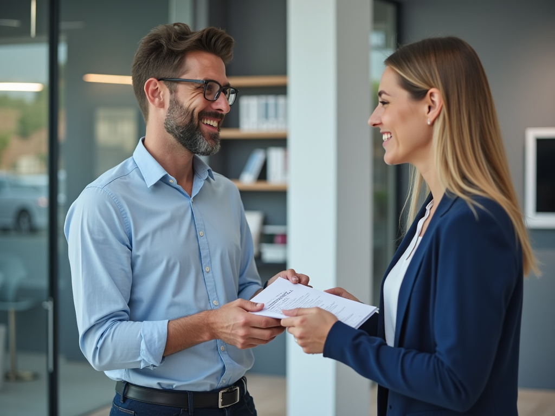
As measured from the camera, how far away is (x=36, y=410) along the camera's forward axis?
3.68 m

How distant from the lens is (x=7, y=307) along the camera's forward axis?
3.45 metres

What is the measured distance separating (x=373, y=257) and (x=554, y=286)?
158 centimetres

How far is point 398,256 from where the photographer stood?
1.53 metres

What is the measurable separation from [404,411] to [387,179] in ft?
12.6

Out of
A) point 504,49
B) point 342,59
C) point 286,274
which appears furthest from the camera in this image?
point 504,49

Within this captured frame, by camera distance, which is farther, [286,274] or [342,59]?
[342,59]

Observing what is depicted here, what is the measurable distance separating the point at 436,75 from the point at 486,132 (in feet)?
0.60

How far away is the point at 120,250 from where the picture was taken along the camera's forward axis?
1553 mm

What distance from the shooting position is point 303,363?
3.14 meters

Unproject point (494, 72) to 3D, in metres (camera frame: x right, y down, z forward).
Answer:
(1.91, -1.19, 4.94)

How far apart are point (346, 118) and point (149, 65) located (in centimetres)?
151

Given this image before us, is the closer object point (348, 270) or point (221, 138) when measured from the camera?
point (348, 270)

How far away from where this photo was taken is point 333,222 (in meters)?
3.06

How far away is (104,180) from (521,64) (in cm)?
436

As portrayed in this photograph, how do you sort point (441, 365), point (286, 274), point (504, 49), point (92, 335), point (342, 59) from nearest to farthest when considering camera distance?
point (441, 365), point (92, 335), point (286, 274), point (342, 59), point (504, 49)

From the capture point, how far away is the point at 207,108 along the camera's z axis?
1.81 m

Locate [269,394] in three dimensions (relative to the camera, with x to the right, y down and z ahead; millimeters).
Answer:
(-71, 1563, 4715)

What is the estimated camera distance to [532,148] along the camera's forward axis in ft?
15.9

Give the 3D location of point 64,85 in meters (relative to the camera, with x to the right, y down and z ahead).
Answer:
(-1.43, -0.82, 3.76)

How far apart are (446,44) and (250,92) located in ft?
12.7

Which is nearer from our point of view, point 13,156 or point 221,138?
point 13,156

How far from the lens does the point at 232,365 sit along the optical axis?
1689 millimetres
